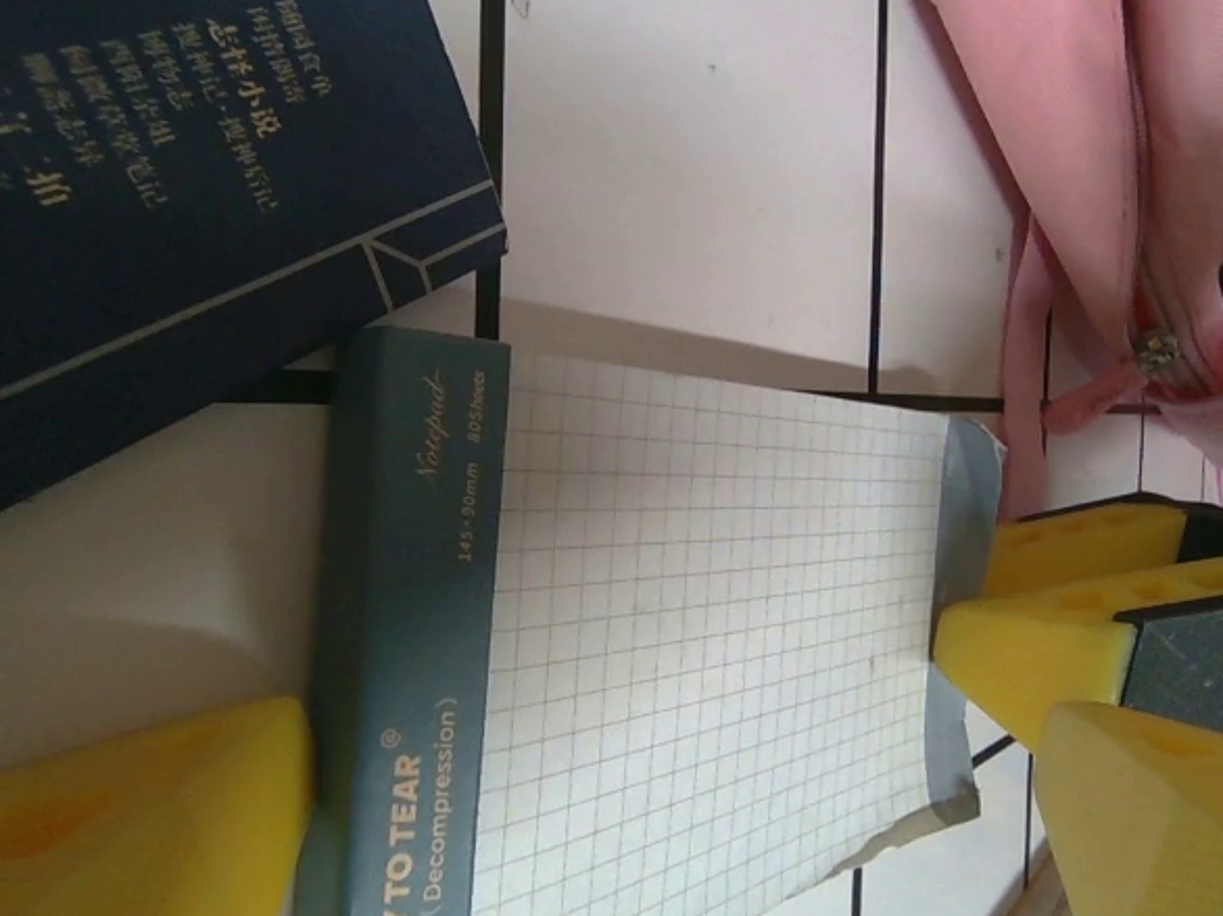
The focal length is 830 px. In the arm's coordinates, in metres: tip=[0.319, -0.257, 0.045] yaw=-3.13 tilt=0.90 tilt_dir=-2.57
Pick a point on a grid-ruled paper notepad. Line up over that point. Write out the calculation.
Grid-ruled paper notepad: pixel (689, 624)
Spot straight below the gripper: (535, 688)
Offset right in the image: about 0.029 m
Offset up in the image: about 0.004 m
Image right, in the arm's axes = (cos(yaw), sin(yaw)) = (cos(-3.13), sin(-3.13)) = (-1.000, -0.012)
Image up, in the arm's axes = (-sin(yaw), cos(yaw)) = (0.012, -1.000)
Move = offset right * image right + offset up * image up = 0.029 * (-1.000, -0.012) + 0.004 * (0.012, -1.000) = (-0.029, -0.004) m
Goal = tip + move = (0.319, -0.257) + (-0.029, -0.004) = (0.290, -0.261) m
Length of the move = sqrt((-0.029)^2 + (-0.004)^2) = 0.029 m
Lined up to begin with (within 0.02 m)? 0.029 >= 0.02, so no
